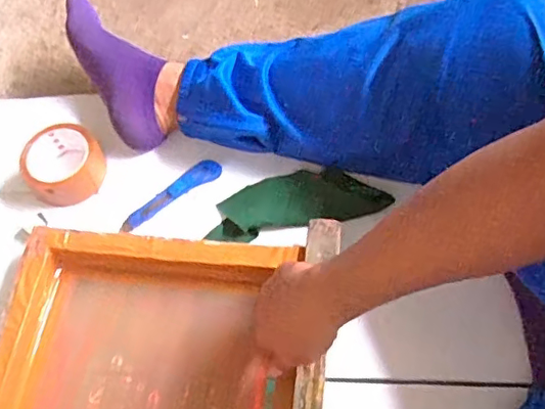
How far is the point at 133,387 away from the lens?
2.071ft

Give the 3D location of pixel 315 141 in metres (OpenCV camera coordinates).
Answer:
(0.051, -0.075, 0.684)

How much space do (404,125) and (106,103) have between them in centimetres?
38.0

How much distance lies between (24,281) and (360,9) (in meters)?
0.58

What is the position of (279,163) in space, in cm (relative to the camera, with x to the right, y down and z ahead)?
(0.9, -5.2, 71.7)

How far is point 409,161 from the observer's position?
0.67m

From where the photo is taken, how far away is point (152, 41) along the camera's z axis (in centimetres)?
86.4

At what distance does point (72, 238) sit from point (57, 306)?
0.08m

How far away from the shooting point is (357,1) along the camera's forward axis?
842 mm

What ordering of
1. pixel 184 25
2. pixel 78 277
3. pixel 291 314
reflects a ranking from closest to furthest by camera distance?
pixel 291 314 < pixel 78 277 < pixel 184 25

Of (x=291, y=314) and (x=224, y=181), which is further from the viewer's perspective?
(x=224, y=181)

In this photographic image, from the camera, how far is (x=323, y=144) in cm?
68.5

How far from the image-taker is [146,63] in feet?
2.40

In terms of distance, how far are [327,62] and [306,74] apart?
2.8 centimetres

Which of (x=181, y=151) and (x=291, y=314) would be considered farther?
(x=181, y=151)

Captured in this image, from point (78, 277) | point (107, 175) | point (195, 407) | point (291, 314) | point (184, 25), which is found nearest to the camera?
point (291, 314)

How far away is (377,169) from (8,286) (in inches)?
17.78

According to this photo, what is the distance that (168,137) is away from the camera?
2.458 feet

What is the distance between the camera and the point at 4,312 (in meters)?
0.64

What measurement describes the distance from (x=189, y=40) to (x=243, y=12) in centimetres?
9.3

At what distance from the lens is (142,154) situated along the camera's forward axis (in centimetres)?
75.0

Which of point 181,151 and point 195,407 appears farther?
point 181,151

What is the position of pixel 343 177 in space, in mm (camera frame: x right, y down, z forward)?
(87, -33, 705)
